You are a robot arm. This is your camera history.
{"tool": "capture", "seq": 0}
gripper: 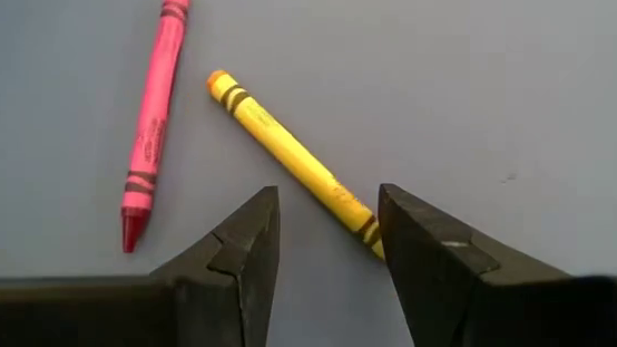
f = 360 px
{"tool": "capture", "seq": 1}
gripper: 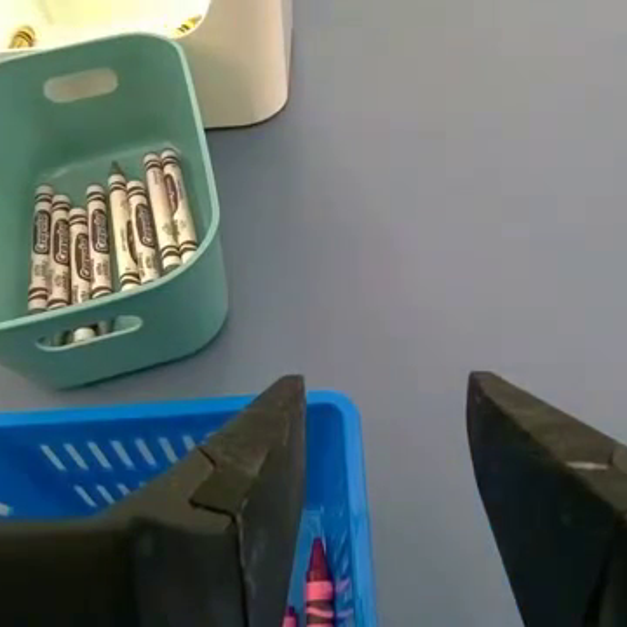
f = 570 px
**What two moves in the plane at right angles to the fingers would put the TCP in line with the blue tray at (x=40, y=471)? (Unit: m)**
left: 0.098 metres, down: 0.049 metres

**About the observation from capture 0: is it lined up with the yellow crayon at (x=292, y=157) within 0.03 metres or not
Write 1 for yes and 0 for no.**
1

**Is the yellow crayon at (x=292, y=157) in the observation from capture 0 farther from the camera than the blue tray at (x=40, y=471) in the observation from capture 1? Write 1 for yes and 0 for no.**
0

